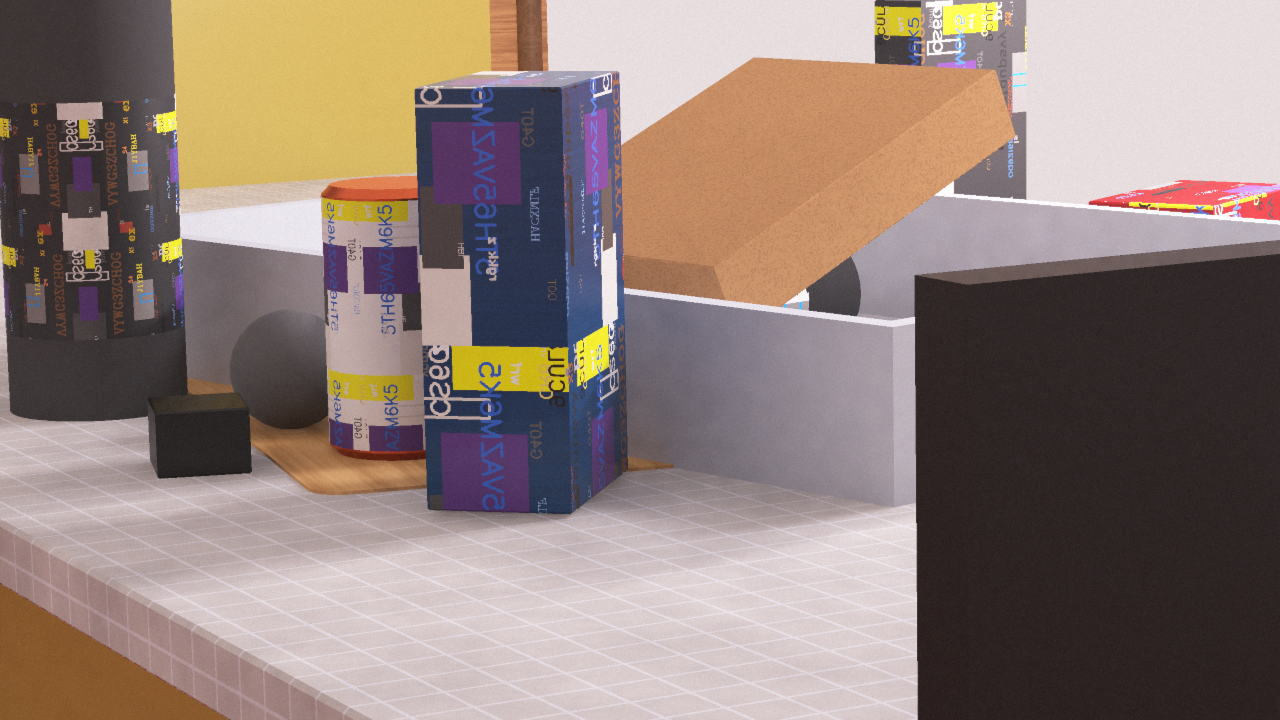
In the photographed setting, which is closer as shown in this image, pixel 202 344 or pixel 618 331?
pixel 618 331

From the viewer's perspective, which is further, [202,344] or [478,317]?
[202,344]

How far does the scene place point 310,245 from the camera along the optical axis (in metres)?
1.845

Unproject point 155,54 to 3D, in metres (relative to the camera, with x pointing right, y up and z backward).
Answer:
(-0.235, 0.148, -1.567)

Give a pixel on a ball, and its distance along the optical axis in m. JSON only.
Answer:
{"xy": [282, 369], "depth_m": 1.499}

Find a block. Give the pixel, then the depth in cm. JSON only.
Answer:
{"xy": [199, 435], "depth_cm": 142.2}

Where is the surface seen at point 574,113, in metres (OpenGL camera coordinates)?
(-0.027, 0.100, -1.311)

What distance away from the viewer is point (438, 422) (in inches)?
52.18

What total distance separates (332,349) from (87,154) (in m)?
0.189

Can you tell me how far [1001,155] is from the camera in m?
1.879

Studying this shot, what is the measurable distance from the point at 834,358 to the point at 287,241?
1.870 ft

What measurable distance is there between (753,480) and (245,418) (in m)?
0.228

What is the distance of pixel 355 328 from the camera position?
4.710 ft

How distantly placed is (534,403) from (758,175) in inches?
10.85

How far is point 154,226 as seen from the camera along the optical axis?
157.5 cm

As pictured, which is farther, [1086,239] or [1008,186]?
[1008,186]

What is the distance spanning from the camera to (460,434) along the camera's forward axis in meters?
1.324

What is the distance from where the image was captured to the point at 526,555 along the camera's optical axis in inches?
49.22

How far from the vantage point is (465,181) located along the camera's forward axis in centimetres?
130.7
